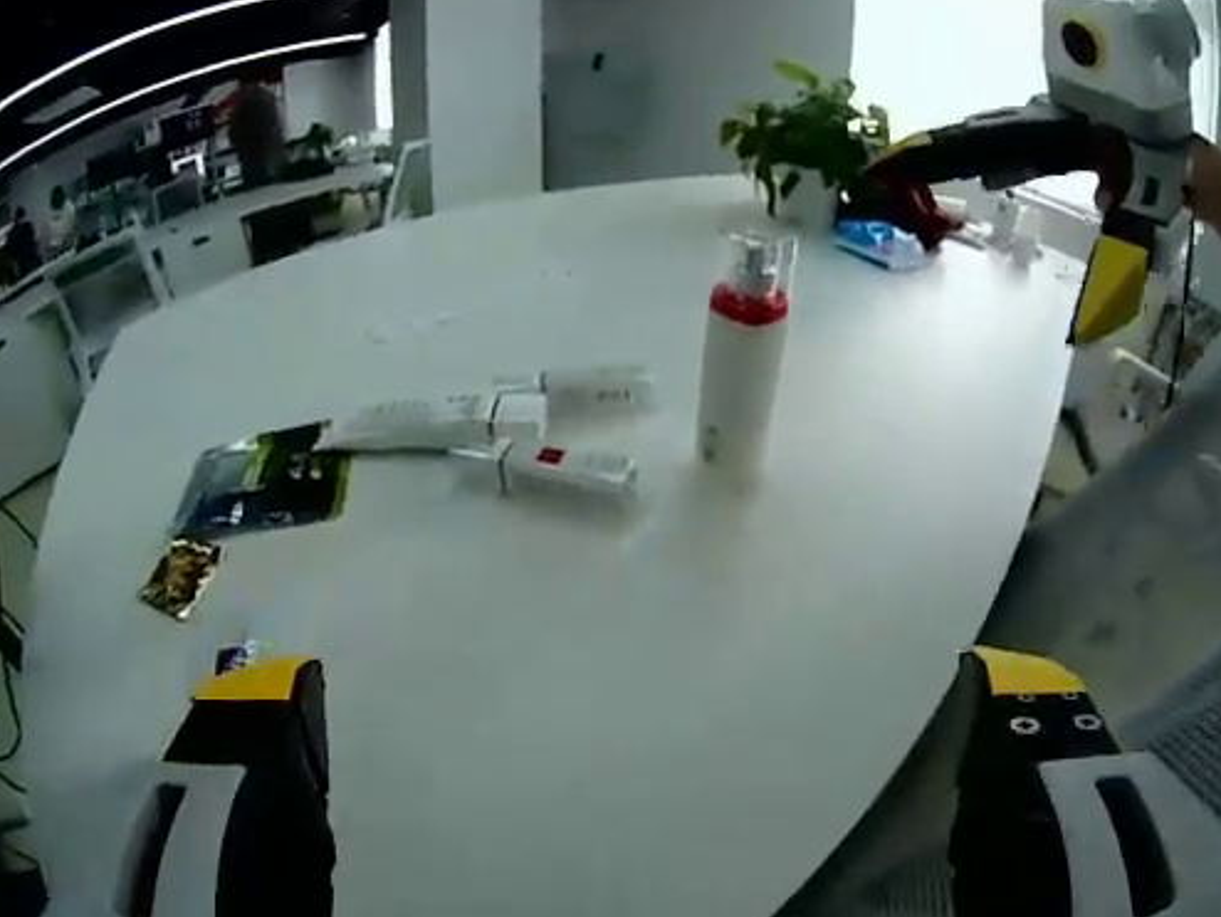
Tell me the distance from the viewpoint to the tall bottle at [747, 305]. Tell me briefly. Around 27.5 cm.
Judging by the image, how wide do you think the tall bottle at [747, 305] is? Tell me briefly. 4.4 cm
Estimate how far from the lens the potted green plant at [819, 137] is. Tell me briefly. Around 85.7 cm.
